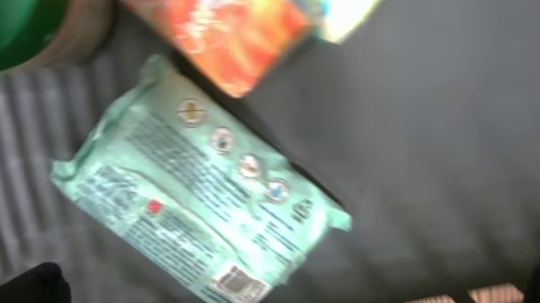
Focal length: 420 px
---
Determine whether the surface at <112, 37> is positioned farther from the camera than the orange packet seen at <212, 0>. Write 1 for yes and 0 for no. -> 1
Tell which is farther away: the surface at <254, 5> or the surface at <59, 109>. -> the surface at <59, 109>
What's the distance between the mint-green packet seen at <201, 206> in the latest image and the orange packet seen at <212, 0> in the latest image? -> 9.0 centimeters
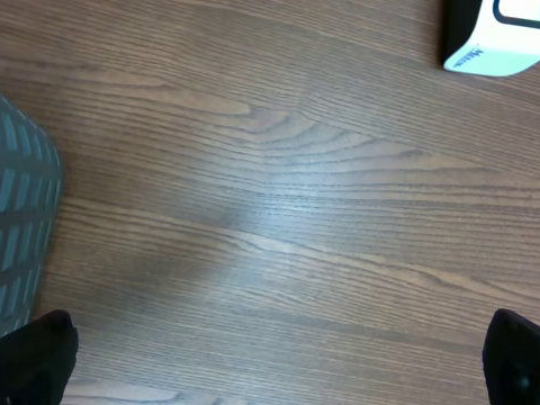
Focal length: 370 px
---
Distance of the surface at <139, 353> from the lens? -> 33.9 centimeters
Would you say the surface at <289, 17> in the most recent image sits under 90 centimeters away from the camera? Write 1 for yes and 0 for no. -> 1
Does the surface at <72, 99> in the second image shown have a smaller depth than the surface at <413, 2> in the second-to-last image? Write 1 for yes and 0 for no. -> 0
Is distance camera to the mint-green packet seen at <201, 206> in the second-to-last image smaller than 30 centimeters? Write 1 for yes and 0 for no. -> 1
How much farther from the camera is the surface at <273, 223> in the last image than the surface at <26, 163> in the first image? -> 15.9 centimeters
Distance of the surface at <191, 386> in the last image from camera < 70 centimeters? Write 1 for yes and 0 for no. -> 1
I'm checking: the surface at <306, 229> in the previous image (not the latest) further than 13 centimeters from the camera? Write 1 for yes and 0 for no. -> 1
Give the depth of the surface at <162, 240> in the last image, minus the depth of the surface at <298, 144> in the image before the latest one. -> 12.6 centimeters
